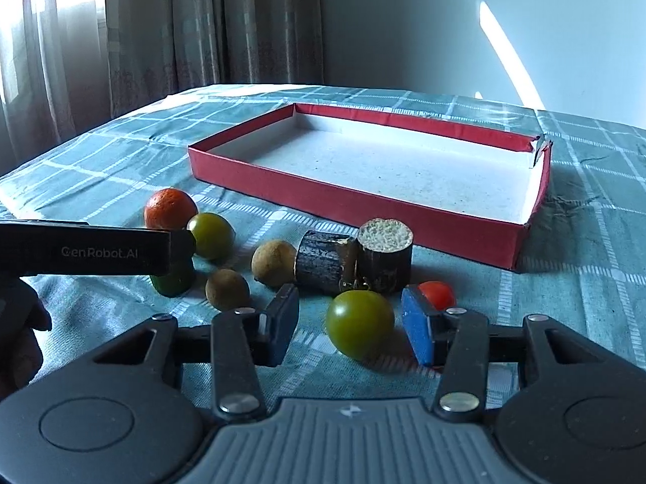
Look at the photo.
To pick up the green tomato located at (360, 323), how wide is it across? Tell me briefly.
I'd say 3.3 centimetres.

How far into the scene is the red box located at (354, 196), counting from the camera? Tell me briefly.
It's about 26.2 centimetres away.

Between the woven checked cloth located at (630, 261) and the red box located at (354, 196), what's the distance? Tell me briefly.
I'd say 22.0 centimetres.

I'd like to know which is nearer the camera: the woven checked cloth located at (630, 261) or the green tomato located at (360, 323). Tell me briefly.
The closer one is the green tomato.

